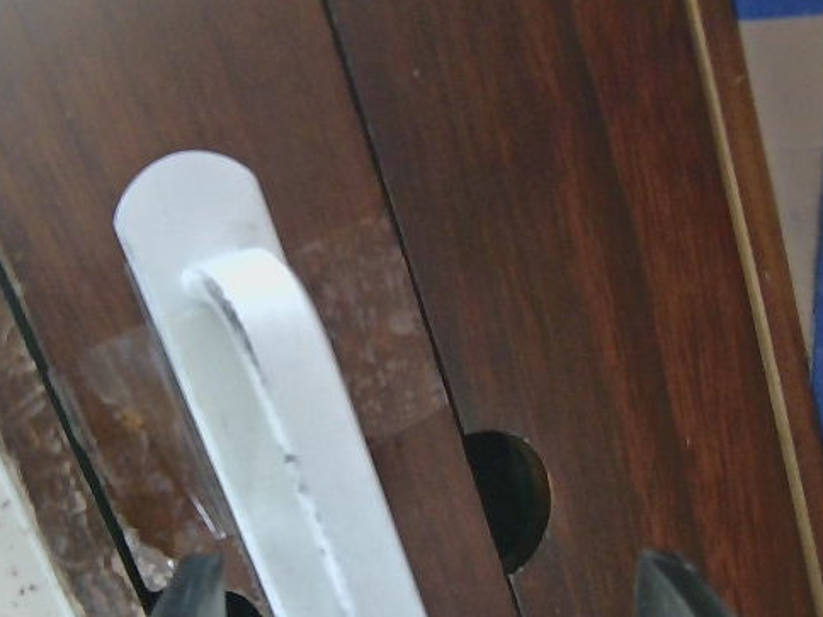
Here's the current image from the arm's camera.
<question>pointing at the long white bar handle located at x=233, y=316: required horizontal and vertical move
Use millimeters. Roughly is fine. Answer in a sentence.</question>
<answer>In the plane normal to the approach direction, the tool must move to align with the long white bar handle located at x=233, y=316 by 34 mm left and 51 mm up.</answer>
